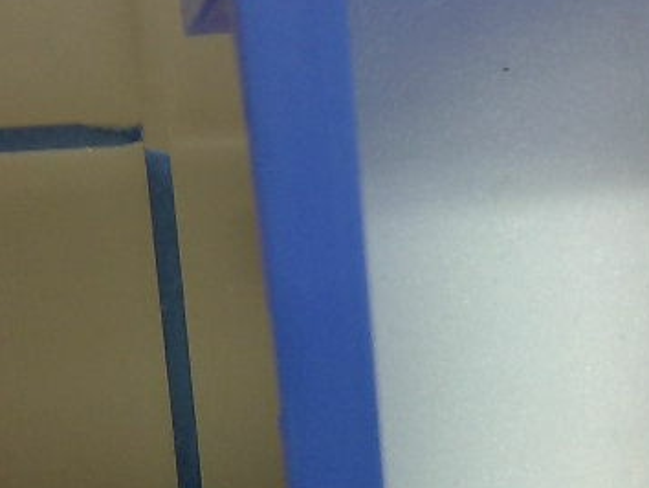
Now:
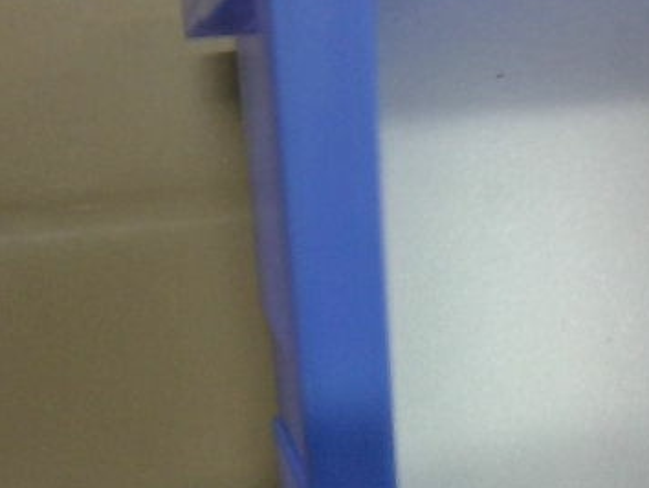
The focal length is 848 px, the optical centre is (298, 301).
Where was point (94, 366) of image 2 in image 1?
out of view
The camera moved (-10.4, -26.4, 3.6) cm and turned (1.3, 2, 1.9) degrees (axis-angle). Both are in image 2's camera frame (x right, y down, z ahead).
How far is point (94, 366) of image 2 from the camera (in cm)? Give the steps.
In image 1: out of view, so can't triangulate
Estimated depth: about 26.1 cm
